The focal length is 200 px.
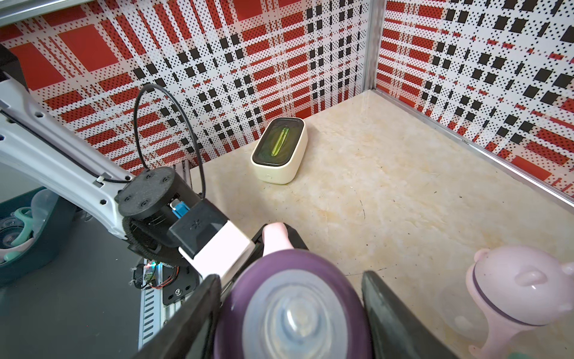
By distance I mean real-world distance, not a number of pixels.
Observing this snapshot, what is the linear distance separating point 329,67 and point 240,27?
1.069 feet

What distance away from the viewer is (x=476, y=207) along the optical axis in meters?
0.429

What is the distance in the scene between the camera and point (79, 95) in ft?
1.550

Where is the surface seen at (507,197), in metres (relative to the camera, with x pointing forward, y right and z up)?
(0.432, 0.470, -0.042)

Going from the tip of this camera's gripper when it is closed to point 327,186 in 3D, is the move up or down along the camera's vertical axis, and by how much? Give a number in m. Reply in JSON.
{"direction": "up", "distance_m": 0.027}

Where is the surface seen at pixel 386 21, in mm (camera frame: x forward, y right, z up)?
(643, 311, 462)

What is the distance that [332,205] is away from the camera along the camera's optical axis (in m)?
0.489

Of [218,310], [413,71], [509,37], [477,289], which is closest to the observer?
[218,310]

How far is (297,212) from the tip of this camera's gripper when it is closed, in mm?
398

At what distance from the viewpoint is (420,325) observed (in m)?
0.065

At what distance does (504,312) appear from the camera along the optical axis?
0.214 meters

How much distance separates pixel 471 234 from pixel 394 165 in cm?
20.7

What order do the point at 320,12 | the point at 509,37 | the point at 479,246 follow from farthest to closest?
the point at 320,12 → the point at 509,37 → the point at 479,246

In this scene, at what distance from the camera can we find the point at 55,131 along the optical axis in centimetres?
21.4

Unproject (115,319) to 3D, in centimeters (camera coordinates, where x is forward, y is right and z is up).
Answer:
(40.6, -35.1, -27.0)

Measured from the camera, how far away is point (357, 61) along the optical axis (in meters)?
0.736

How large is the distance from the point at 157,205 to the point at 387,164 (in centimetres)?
52.6

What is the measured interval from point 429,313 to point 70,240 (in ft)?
2.839

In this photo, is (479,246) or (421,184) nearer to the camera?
(479,246)

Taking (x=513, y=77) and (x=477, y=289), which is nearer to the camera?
(x=477, y=289)

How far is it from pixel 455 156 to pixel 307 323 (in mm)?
621

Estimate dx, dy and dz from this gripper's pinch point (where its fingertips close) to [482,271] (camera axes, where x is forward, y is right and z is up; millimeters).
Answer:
(135, 221, -51)

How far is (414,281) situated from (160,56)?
0.719m

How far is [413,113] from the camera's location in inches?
26.41

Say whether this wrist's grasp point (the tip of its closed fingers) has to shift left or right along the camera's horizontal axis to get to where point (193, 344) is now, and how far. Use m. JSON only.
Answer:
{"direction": "left", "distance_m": 0.036}

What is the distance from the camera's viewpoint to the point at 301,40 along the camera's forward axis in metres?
0.609

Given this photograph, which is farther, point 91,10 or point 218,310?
point 91,10
